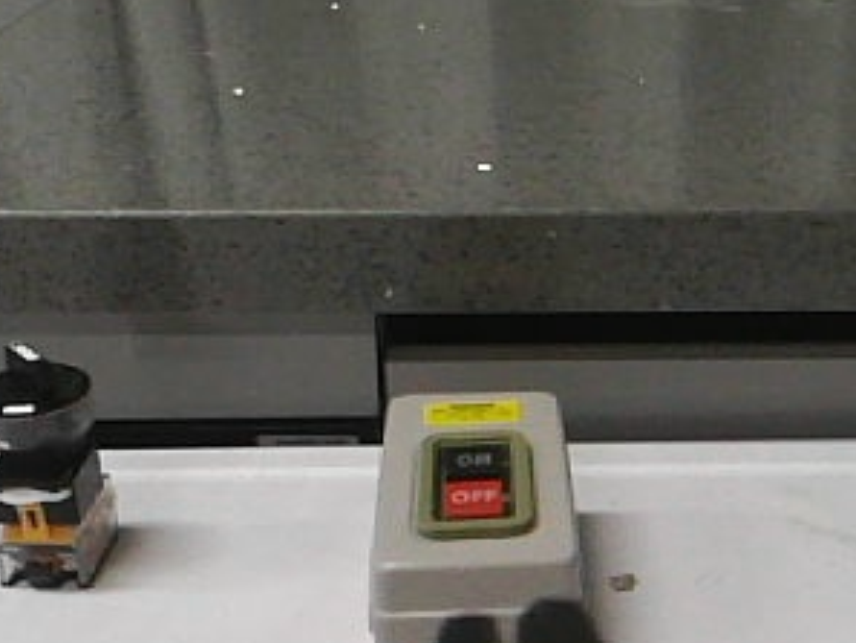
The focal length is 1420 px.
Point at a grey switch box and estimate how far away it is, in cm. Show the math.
Location: (474, 494)
Endpoints: (373, 549), (577, 549)
Apparent size = 577 - 373 = 204 px
Actual size: about 5.7 cm
Depth = focal length * actual size / apparent size = 1420 * 5.7 / 204 = 39.7 cm
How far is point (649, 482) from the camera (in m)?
0.525
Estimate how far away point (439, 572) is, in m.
0.388
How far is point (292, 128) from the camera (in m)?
0.614
